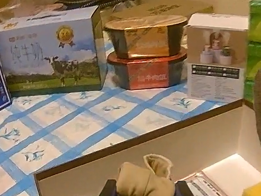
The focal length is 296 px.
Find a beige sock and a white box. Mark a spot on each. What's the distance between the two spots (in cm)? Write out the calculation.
Beige sock: pixel (143, 186), depth ≈ 13.6 cm
White box: pixel (216, 61), depth ≈ 62.6 cm
Difference in the image plane ≈ 21.6 cm
Depth difference = 62.6 − 13.6 = 49.0 cm
Distance = √(difference in the image plane² + depth difference²) = √(21.6² + 49.0²) = 53.5 cm
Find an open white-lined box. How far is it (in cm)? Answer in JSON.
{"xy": [102, 168], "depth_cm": 38.4}
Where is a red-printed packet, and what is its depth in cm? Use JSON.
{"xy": [203, 184], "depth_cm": 45.9}
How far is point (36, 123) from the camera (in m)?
0.651
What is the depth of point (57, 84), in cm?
75.8
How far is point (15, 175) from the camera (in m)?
0.506
